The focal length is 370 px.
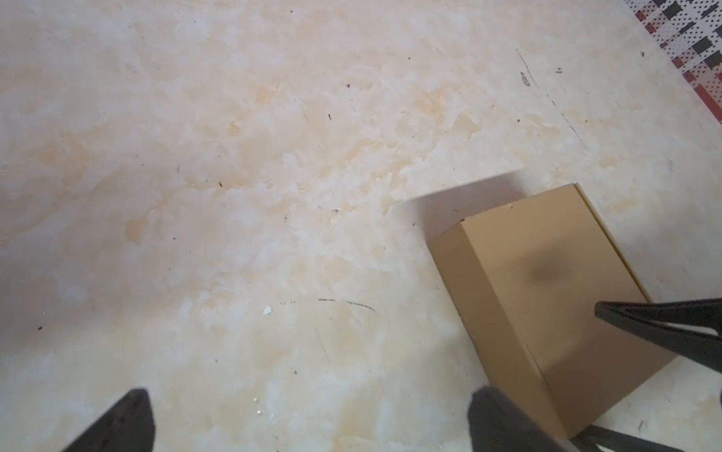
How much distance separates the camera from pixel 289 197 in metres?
0.311

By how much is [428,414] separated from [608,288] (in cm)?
18.4

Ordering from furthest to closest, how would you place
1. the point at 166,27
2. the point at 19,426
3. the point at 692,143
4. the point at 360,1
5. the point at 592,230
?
the point at 692,143 → the point at 360,1 → the point at 592,230 → the point at 166,27 → the point at 19,426

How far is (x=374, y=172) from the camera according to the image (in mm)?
356

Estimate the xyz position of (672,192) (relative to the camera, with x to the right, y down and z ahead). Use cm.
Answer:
(39.9, -4.3, 53.6)

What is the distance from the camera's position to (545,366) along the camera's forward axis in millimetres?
289

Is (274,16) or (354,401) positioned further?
(274,16)

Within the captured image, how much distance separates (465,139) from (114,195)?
1.145ft

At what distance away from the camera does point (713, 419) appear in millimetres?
412

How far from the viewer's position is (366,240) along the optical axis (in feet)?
1.067

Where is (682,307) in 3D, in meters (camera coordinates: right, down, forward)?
(0.195, 0.046, 0.259)

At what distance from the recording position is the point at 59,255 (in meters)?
0.225

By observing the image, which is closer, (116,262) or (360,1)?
(116,262)

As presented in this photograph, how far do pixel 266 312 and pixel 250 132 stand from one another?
0.489 feet

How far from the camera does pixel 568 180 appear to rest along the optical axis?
463mm

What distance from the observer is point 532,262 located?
12.62 inches

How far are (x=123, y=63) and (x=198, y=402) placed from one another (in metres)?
0.267

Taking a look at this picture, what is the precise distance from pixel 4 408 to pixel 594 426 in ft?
1.317

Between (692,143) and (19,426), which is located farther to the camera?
(692,143)

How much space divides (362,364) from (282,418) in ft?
0.225

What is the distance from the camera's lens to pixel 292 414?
255 millimetres

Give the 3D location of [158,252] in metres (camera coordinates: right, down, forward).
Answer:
(-0.148, 0.018, 0.252)

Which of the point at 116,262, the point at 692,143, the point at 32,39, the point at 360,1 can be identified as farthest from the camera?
the point at 692,143
